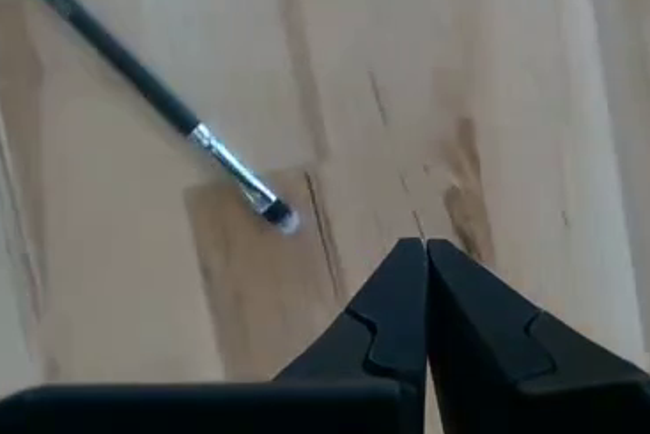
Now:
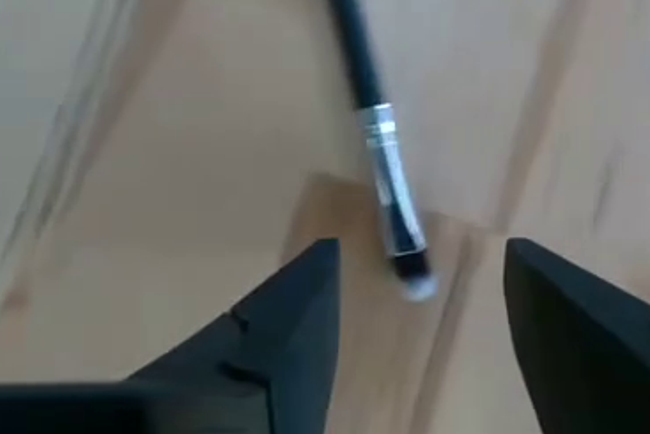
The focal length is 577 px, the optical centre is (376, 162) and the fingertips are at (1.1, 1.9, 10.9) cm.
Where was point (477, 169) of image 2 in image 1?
[284, 129]
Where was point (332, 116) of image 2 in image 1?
[172, 147]
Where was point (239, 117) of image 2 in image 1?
[117, 181]
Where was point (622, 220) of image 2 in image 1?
[401, 107]
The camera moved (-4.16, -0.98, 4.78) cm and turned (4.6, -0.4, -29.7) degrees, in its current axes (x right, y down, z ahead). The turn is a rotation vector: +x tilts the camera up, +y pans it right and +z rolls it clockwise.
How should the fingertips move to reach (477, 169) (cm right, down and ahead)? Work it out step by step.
Same point in image 1: (284, 129)
Lens distortion: small
Without the rotation = (284, 129) rotated by (-4.6, 0.4, 29.7) degrees = (305, 133)
Disparity in x = 305 − 477 = -172 px
Pixels from centre = 305 − 376 = -71 px
Depth = (focal length × move right − pixels from centre × move ahead) / disparity = (577 × (-4.16) − (-71) × 4.78) / (-172) = (-2400.32 − (-339.38)) / (-172) = -2060.94 / (-172) = 12.0 cm
Right of the camera = (x − centre x) × depth / focal length = (477 − 376) × 12.0 / 577 = 2.1 cm
Down from the camera = (y − centre y) × depth / focal length = (169 − 162) × 12.0 / 577 = 0.1 cm
Offset = (right, down, depth) − fingertips = (2.1, 0.1, 12.0) − (1.1, 1.9, 10.9) = (1.0, -1.8, 1.1) cm
Is that point where the fingertips would close? no
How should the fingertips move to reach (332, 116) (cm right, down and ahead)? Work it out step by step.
Same point in image 1: (172, 147)
Lens distortion: small
Without the rotation = (172, 147) rotated by (-4.6, 0.4, 29.7) degrees = (200, 94)
Disparity in x = 200 − 332 = -132 px
Pixels from centre = 200 − 376 = -176 px
Depth = (focal length × move right − pixels from centre × move ahead) / disparity = (577 × (-4.16) − (-176) × 4.78) / (-132) = (-2400.32 − (-841.28)) / (-132) = -1559.04 / (-132) = 11.8 cm
Right of the camera = (x − centre x) × depth / focal length = (332 − 376) × 11.8 / 577 = -0.9 cm
Down from the camera = (y − centre y) × depth / focal length = (116 − 162) × 11.8 / 577 = -0.9 cm
Offset = (right, down, depth) − fingertips = (-0.9, -0.9, 11.8) − (1.1, 1.9, 10.9) = (-2.0, -2.8, 0.9) cm
Is that point where the fingertips would close? no
